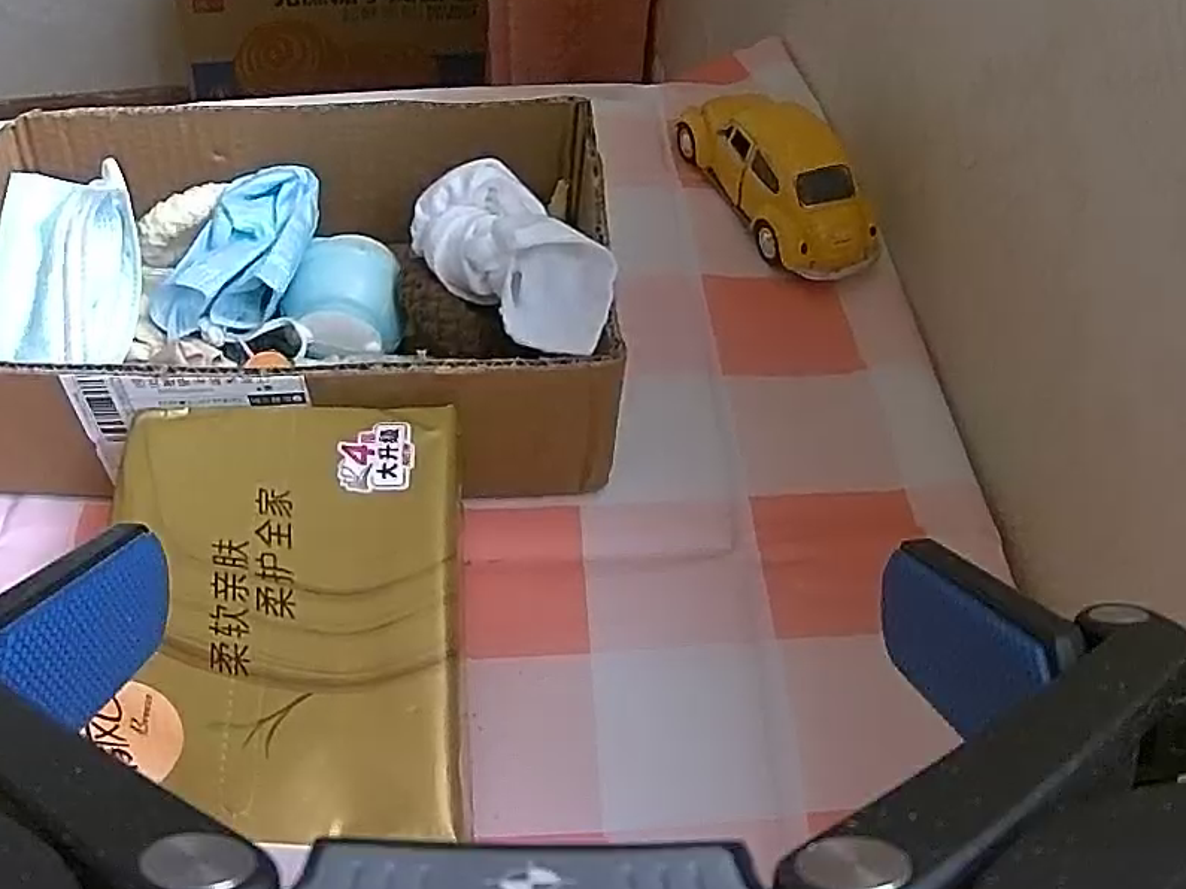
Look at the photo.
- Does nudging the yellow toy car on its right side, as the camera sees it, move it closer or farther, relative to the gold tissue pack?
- closer
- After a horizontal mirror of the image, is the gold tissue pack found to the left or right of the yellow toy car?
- right
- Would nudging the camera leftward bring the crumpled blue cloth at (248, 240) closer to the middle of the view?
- yes
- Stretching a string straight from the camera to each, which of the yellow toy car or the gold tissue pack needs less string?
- the gold tissue pack
